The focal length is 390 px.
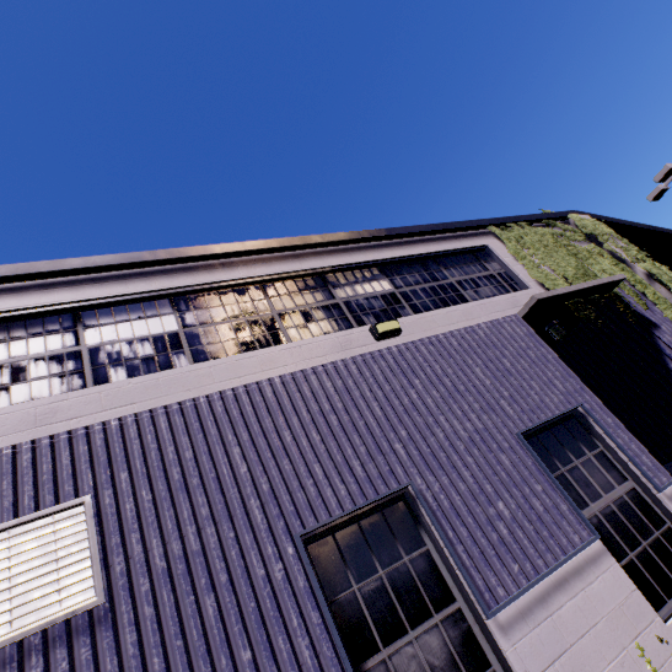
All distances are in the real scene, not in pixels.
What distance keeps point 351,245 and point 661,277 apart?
24.5 ft

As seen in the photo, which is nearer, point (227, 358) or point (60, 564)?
point (60, 564)

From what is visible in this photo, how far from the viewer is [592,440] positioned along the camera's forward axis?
6.20 meters

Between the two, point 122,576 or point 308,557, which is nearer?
point 122,576

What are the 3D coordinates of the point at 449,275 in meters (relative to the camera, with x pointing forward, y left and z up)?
(8.20, -2.33, 1.24)

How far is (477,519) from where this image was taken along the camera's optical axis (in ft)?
15.5

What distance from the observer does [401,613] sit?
13.1 ft

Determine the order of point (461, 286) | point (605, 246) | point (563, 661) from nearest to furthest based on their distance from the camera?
point (563, 661), point (461, 286), point (605, 246)

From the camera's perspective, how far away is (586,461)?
590 centimetres

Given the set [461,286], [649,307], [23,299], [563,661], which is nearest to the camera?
[563,661]

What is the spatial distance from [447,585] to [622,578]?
2214 mm

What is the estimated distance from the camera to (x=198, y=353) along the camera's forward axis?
18.0ft

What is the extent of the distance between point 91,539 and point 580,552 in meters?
5.39

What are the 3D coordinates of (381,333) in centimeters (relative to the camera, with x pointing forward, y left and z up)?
(619, -71, 3)

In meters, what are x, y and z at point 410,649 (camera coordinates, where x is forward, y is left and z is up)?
(3.83, -0.74, -3.10)

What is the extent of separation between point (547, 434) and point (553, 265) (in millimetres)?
4596

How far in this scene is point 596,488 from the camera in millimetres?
5618

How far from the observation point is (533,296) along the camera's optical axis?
7289 millimetres

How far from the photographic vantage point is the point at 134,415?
14.9 ft

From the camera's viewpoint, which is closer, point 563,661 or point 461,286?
point 563,661

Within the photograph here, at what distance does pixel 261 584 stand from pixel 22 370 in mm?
3802

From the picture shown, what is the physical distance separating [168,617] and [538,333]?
335 inches

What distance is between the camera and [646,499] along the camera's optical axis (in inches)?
224
